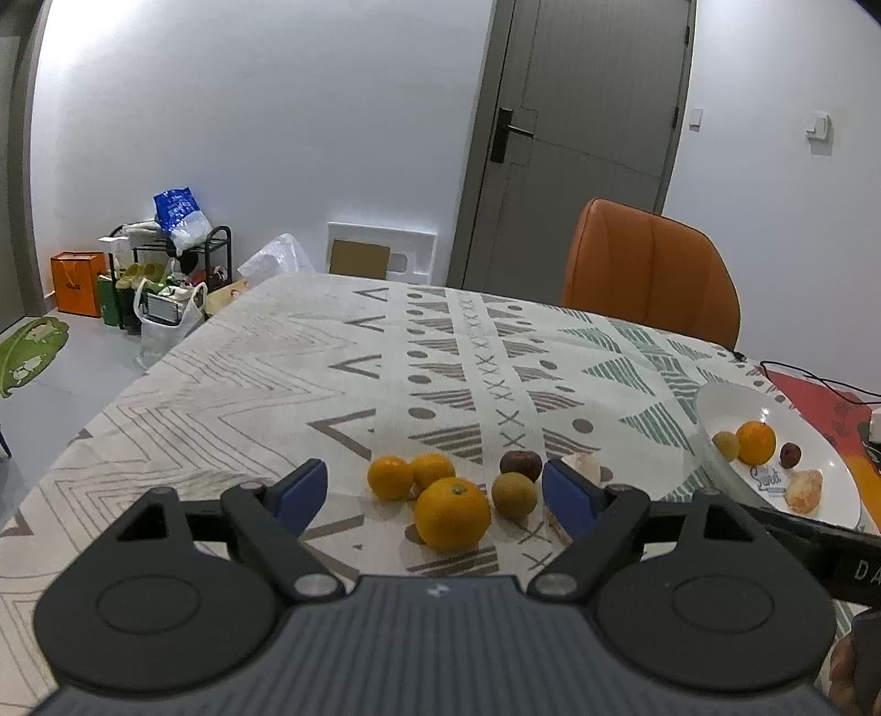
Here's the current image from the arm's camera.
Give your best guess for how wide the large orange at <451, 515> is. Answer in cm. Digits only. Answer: 3.8
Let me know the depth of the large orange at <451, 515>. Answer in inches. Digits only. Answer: 7.3
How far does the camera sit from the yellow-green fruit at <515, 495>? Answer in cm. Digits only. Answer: 21.6
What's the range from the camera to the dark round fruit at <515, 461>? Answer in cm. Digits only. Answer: 24.0
